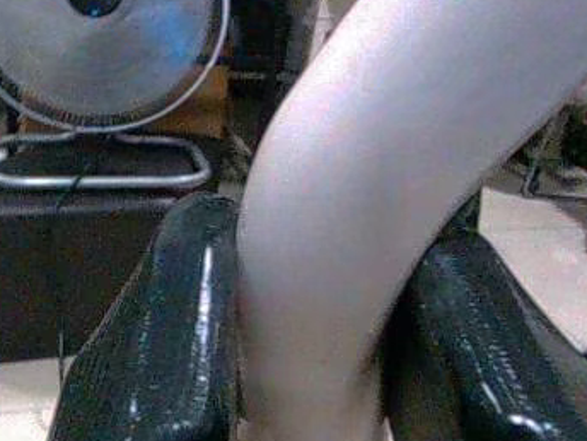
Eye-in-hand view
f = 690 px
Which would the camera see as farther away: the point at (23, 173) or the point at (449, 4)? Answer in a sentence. My answer is the point at (23, 173).
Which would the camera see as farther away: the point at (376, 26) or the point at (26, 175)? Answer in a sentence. My answer is the point at (26, 175).
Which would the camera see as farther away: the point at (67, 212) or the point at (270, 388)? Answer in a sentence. My answer is the point at (67, 212).
